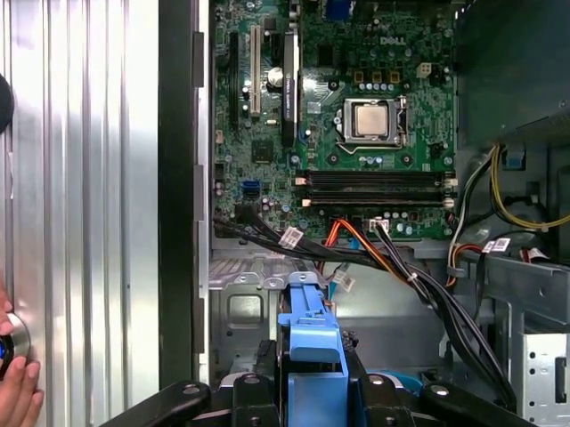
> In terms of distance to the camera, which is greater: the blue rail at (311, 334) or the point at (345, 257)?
The point at (345, 257)
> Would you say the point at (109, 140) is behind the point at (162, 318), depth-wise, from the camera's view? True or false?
True
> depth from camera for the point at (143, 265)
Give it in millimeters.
367 mm
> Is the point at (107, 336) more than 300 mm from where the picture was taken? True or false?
True
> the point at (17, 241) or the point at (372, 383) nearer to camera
The point at (372, 383)
